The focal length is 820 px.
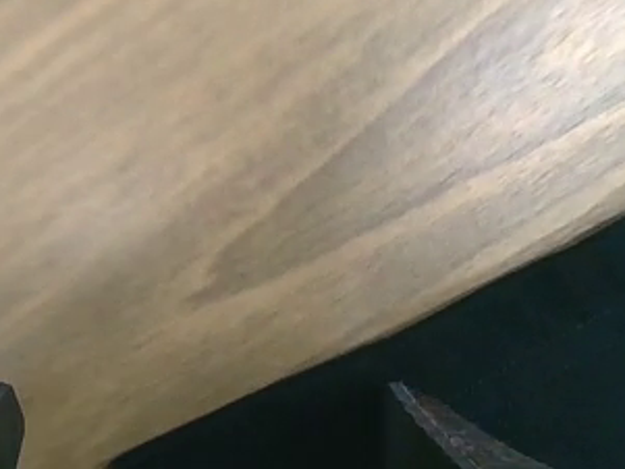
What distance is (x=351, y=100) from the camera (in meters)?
0.158

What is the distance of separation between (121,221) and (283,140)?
0.034 meters

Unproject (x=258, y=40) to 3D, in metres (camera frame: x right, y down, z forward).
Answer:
(-0.010, -0.036, 0.156)

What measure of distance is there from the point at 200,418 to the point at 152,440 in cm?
1.0

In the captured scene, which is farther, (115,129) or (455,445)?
(115,129)

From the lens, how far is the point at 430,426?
4.79 inches

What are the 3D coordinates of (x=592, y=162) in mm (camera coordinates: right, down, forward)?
(53, -13, 163)

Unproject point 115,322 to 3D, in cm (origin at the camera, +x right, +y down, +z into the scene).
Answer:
(-3.8, 1.7, 15.3)

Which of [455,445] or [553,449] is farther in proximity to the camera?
[553,449]

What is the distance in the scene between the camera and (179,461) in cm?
15.4

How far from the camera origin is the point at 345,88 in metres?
0.158

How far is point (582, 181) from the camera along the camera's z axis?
16.3 centimetres

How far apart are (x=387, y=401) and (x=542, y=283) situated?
3.8cm

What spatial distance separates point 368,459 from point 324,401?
15 mm

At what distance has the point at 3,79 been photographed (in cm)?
15.1

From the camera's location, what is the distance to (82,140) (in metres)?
0.152

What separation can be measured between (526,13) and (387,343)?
6.8 centimetres

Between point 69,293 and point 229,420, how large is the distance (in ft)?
0.130

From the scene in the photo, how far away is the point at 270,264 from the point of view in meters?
0.157

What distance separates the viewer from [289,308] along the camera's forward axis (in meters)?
0.157
